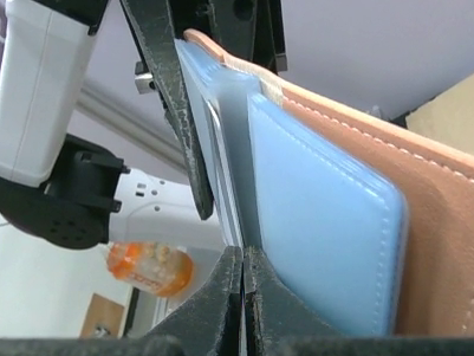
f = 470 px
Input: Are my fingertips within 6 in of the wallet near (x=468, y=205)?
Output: Yes
